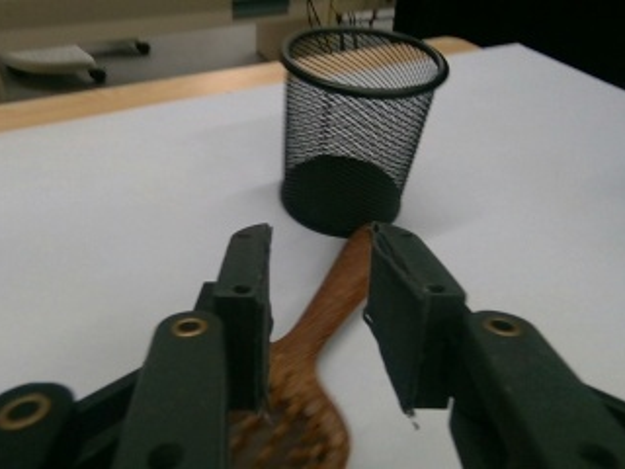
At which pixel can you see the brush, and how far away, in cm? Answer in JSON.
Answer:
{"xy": [307, 368], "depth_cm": 18.1}

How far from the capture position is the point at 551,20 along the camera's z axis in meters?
0.96

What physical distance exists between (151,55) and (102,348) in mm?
2029

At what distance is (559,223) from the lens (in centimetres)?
29.7

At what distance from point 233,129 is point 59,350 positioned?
0.722ft

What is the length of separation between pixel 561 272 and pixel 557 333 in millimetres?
49

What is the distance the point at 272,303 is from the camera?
223mm

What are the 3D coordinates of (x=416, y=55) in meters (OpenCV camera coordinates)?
(0.059, -0.102, 0.248)

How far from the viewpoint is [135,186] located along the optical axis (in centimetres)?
28.3

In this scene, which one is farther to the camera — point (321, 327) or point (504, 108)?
point (504, 108)

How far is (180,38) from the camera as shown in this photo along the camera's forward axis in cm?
206.8

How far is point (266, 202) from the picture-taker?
284mm

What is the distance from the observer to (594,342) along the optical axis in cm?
22.7

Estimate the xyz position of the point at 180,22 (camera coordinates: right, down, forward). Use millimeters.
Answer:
(-423, -679, 1322)

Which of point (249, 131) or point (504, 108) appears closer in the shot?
point (249, 131)

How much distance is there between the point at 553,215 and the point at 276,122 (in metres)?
0.22

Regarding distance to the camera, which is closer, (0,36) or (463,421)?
(463,421)

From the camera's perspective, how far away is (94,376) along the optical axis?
18.3 centimetres
